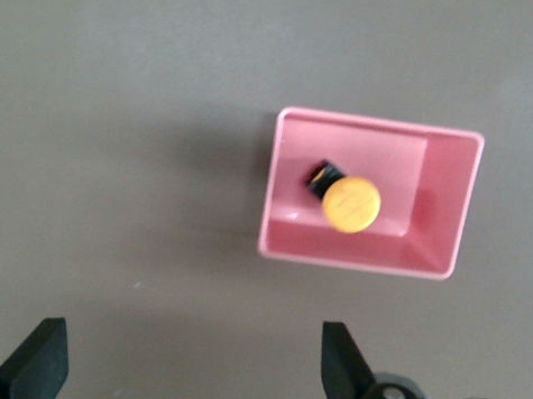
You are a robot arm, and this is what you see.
Q: Please work out how wide the yellow button is.
A: around 1.6 inches
Q: Which of the pink bin and the yellow button is at the greater distance from the camera?
A: the pink bin
Q: How far apart, point to point, are the yellow button at column 352, row 200 and the pink bin at column 422, row 167?
A: around 4.4 inches
